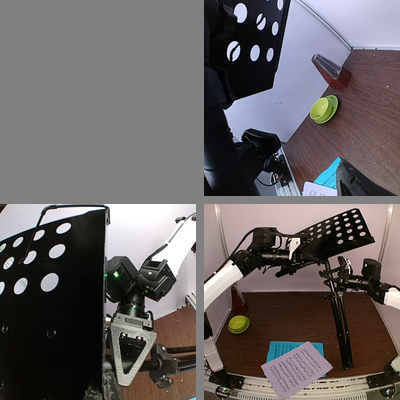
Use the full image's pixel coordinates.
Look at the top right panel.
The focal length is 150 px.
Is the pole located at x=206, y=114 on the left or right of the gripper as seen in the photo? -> left
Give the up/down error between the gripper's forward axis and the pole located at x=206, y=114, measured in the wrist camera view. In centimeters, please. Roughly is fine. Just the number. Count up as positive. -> +6
